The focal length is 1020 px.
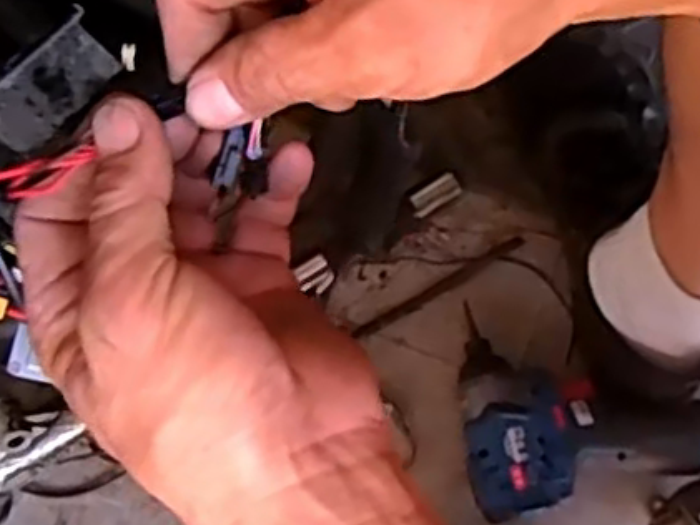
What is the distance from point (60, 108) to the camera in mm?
303

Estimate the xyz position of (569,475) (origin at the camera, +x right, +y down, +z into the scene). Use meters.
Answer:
(0.145, 0.142, 0.703)

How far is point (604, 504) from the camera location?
745 mm

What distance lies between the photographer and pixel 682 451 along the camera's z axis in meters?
0.712

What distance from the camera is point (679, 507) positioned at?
0.715 m

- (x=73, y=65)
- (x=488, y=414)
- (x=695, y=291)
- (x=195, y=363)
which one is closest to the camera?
(x=195, y=363)

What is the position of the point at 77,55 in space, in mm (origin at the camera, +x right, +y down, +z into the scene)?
(-84, -64, 308)

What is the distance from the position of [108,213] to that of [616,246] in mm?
441

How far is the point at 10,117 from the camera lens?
293 millimetres

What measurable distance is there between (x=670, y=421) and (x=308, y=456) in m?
0.491

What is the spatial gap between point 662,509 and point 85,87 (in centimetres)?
55.5

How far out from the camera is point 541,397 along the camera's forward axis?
0.719 m

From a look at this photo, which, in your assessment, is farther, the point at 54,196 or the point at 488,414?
the point at 488,414

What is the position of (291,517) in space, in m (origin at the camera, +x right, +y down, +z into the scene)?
(-0.016, 0.068, 0.275)

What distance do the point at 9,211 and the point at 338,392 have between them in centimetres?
11.8

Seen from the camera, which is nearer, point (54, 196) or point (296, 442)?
point (296, 442)

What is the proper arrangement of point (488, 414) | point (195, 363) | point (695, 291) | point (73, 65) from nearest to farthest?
point (195, 363)
point (73, 65)
point (695, 291)
point (488, 414)

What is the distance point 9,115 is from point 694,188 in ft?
1.289

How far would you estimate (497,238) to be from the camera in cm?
77.2

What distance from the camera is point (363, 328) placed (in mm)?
768

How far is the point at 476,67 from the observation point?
11.32 inches

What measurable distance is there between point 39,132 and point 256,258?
0.299 ft

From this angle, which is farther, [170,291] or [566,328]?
[566,328]
